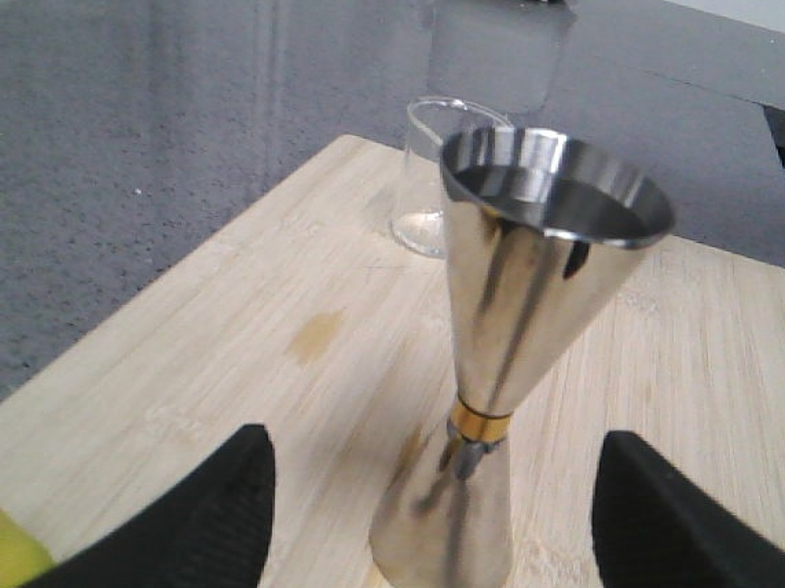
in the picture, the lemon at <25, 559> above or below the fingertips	below
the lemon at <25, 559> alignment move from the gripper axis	8.4 cm left, then 3.0 cm down
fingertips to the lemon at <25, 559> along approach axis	1.4 cm
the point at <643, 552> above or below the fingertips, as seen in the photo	below
